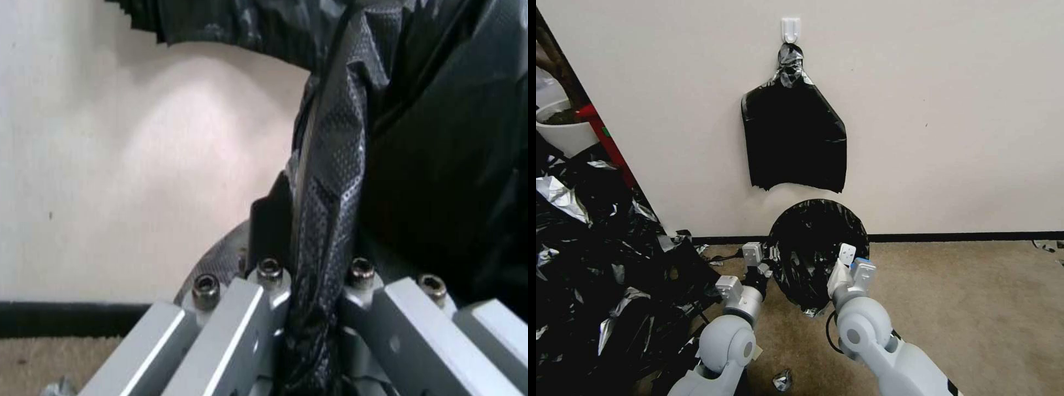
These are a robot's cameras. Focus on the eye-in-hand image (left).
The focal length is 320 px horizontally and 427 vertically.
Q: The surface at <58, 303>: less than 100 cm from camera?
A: Yes
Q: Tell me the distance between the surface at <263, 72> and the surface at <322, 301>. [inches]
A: About 12.7 in
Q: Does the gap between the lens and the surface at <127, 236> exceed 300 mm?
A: Yes
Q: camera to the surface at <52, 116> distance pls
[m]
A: About 0.354 m
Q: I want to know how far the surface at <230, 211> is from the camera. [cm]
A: About 46.5 cm
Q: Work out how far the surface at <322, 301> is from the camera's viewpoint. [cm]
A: About 9.8 cm
